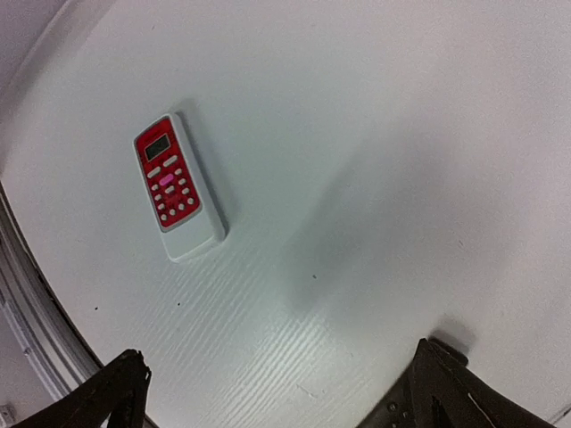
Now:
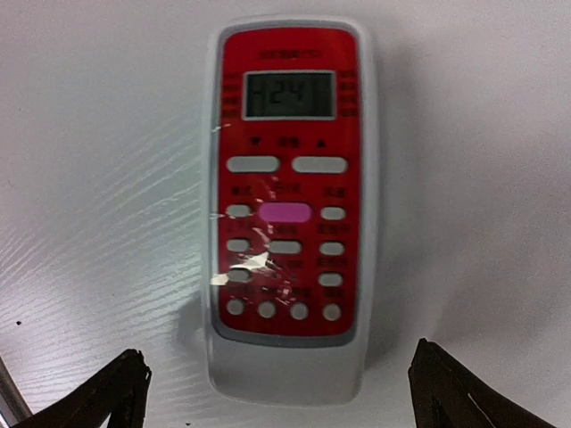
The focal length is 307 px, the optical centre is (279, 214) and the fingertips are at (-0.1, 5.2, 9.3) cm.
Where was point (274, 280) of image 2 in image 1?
[171, 201]
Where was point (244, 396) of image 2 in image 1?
[180, 253]
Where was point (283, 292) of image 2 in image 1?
[175, 204]
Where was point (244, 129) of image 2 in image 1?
[149, 164]
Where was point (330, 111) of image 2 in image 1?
[168, 144]
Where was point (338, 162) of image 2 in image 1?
[174, 157]
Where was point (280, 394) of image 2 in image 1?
[192, 245]
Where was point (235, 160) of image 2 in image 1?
[149, 173]
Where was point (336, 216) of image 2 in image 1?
[179, 171]
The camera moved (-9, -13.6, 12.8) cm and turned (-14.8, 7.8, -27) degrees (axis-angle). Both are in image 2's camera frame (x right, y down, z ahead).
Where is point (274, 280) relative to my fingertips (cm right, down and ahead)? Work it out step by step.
Same point in image 1: (171, 201)
Lens distortion: small
Without the rotation = (171, 201) rotated by (14.8, -7.8, 27) degrees = (154, 53)
Shift in y = 53 - 280 = -227 px
Pixels from centre = 53 - 214 = -161 px
Depth = (focal length * move down - pixels from centre * move ahead) / shift = (307 * (-13.6) - (-161) * 12.8) / (-227) = (-4175.2 - (-2060.8)) / (-227) = -2114.4 / (-227) = 9.3 cm
Right of the camera = (x - centre x) * depth / focal length = (274 - 279) * 9.3 / 307 = -0.2 cm
Down from the camera = (y - centre y) * depth / focal length = (280 - 214) * 9.3 / 307 = 2.0 cm
From the fingertips = (right, down, depth) - fingertips = (-0.2, 2.0, 9.3) - (-0.1, 5.2, 9.3) = (-0.1, -3.2, 0.0) cm
Would the fingertips close on that exact spot? no
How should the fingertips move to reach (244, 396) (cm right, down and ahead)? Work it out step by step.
Same point in image 1: (180, 253)
Lens distortion: too large to triangulate
Estimated depth: about 9.4 cm
Right of the camera: about -1.2 cm
Down from the camera: about 6.4 cm
From the fingertips = (right, down, depth) - fingertips = (-1.2, 6.4, 9.4) - (-0.1, 5.2, 9.3) = (-1.1, 1.2, 0.1) cm
Would the fingertips close on that exact spot? maybe
